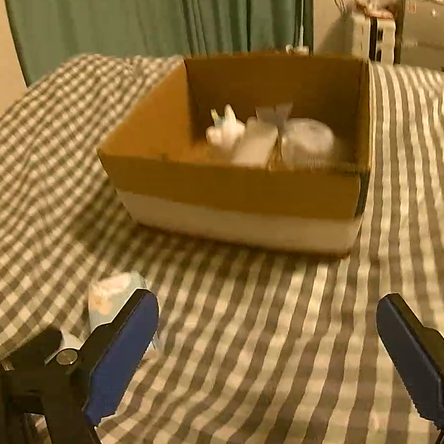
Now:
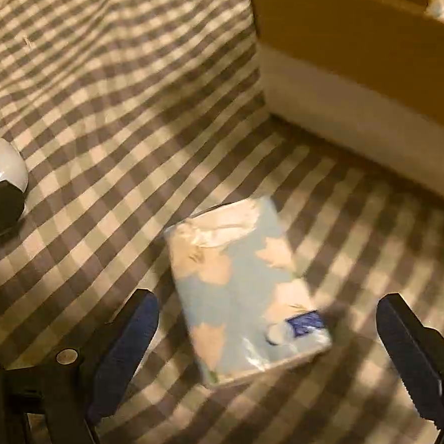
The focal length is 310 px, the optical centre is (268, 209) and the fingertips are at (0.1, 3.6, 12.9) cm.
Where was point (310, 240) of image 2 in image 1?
[163, 287]
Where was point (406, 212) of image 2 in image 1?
[217, 258]
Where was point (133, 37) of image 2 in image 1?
[49, 186]
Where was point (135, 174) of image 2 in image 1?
[68, 272]
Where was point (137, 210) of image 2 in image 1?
[73, 292]
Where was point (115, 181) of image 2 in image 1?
[59, 278]
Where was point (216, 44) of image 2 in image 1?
[100, 180]
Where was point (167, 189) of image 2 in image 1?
[87, 278]
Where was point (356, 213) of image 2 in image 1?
[186, 266]
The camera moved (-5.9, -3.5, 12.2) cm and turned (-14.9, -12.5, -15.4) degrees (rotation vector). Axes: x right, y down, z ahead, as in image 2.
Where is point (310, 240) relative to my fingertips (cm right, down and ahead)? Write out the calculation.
Match in image 1: (163, 287)
Lens distortion: too large to triangulate
Depth by eye ~ 14.9 cm
Right of the camera = (x - centre x) * depth / focal length = (310 - 268) * 14.9 / 310 = 2.0 cm
Down from the camera = (y - centre y) * depth / focal length = (240 - 209) * 14.9 / 310 = 1.5 cm
From the fingertips = (right, down, depth) - fingertips = (2.0, 1.5, 14.9) - (0.1, 3.6, 12.9) = (1.9, -2.1, 2.0) cm
Between the fingers? no
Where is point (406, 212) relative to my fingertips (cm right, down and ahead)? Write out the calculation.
Match in image 1: (217, 258)
Lens distortion: too large to triangulate
Depth by eye ~ 15.1 cm
Right of the camera ~ 7.2 cm
Down from the camera ~ 0.2 cm
From the fingertips = (right, down, depth) - fingertips = (7.2, 0.2, 15.1) - (0.1, 3.6, 12.9) = (7.1, -3.4, 2.2) cm
Between the fingers? no
